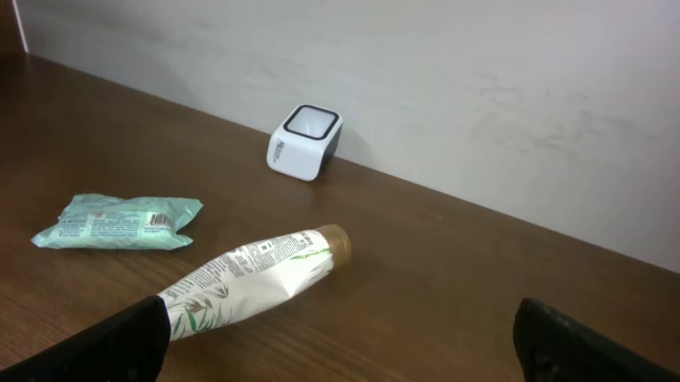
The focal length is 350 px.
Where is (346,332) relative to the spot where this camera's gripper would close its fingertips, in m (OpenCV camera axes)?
(0.009, 0.094, 0.214)

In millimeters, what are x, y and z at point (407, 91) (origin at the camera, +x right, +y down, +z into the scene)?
(119, -165, 579)

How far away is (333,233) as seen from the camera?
0.36m

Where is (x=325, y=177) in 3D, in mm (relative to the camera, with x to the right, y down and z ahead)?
(-19, -20, 580)

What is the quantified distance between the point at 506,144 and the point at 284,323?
0.45 m

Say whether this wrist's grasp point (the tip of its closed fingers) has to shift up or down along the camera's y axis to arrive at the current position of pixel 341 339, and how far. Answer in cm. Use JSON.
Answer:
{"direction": "down", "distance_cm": 9.6}

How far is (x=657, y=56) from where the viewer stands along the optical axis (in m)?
0.45

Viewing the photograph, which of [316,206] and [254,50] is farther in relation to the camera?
[254,50]

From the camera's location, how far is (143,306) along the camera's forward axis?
0.09 m

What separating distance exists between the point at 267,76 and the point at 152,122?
0.23m

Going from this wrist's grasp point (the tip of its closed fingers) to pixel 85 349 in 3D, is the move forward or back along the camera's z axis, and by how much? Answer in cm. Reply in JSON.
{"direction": "back", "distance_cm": 2.9}

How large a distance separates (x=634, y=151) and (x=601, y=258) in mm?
169

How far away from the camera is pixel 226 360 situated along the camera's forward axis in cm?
26.3

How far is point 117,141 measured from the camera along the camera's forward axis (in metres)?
0.54

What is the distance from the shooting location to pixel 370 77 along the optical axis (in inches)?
23.31

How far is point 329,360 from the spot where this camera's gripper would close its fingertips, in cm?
21.3

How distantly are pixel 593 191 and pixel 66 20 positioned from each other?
112.5cm

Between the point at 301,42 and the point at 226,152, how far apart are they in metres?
0.23

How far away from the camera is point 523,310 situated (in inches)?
3.57

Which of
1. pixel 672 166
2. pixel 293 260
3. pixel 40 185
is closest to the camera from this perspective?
pixel 293 260

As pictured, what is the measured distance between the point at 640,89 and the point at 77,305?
0.70 metres

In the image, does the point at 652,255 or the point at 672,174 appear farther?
the point at 652,255

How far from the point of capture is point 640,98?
0.47 m

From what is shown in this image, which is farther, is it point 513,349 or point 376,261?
point 376,261

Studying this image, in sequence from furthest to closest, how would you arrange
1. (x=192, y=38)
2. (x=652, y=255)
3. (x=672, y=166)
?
1. (x=192, y=38)
2. (x=652, y=255)
3. (x=672, y=166)

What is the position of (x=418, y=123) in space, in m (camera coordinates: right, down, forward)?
(0.140, -0.114, 0.594)

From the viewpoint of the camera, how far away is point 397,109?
1.959ft
